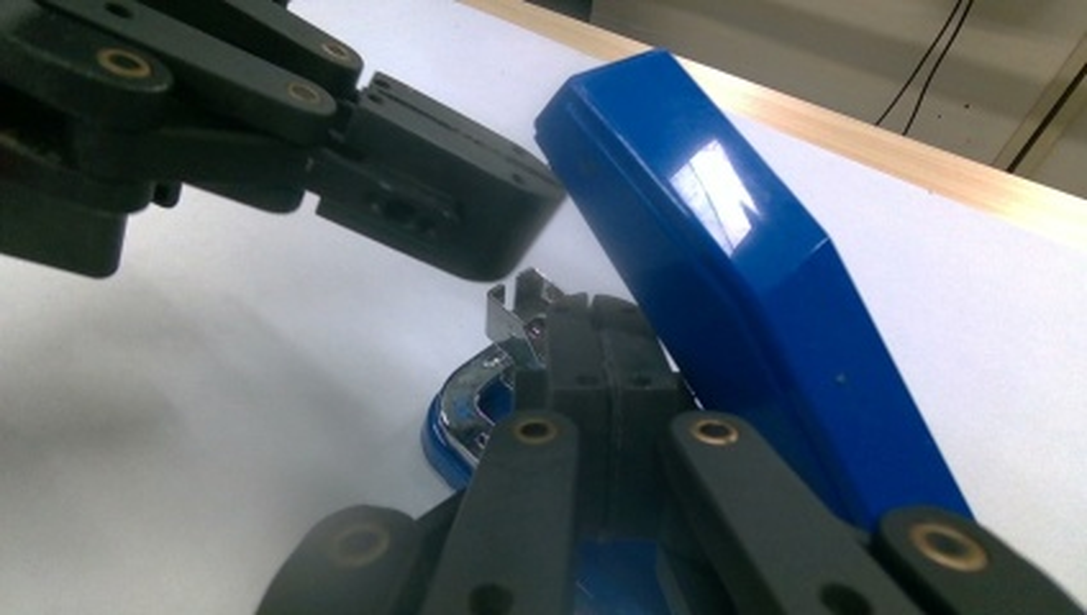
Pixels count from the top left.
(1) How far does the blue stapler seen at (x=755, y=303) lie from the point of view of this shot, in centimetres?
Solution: 7.4 cm.
